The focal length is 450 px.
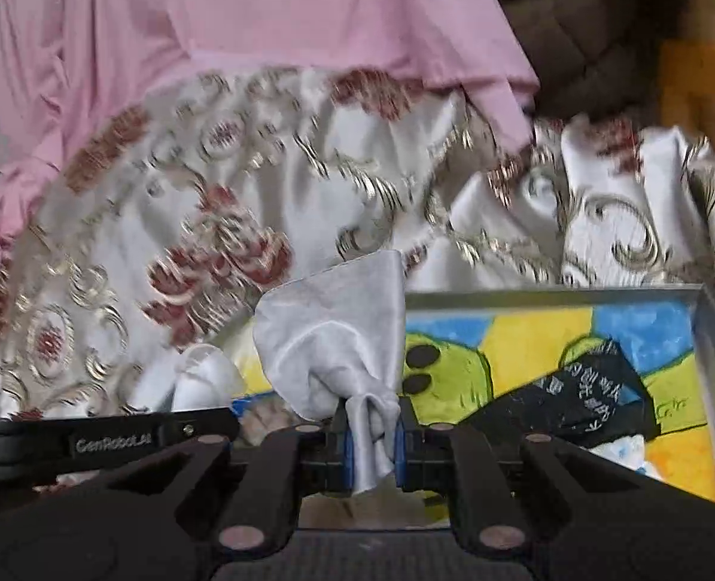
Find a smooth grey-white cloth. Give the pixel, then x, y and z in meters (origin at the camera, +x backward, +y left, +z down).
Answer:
[334,328], at (-0.163, 0.008, 0.014)

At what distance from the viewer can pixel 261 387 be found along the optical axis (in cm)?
32.7

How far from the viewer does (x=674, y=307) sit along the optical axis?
0.741 ft

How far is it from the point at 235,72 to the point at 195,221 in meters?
0.249

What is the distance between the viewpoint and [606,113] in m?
0.440

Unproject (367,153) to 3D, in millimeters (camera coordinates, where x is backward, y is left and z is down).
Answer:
(-422, -9, -135)

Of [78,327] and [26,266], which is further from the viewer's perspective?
[26,266]

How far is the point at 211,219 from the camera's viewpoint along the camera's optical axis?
0.425 m

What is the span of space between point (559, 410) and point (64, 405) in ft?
1.323

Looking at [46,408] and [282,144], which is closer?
[46,408]

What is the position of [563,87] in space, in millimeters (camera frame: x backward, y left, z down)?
(-459, -248, -250)

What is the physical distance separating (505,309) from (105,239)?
1.321 feet

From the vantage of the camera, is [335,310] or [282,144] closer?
[335,310]

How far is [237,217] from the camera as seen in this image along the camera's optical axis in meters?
0.421

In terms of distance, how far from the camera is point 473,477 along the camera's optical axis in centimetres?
7.2

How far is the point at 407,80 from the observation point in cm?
51.9

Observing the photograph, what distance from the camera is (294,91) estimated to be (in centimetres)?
48.0

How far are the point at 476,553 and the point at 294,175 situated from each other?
1.318ft
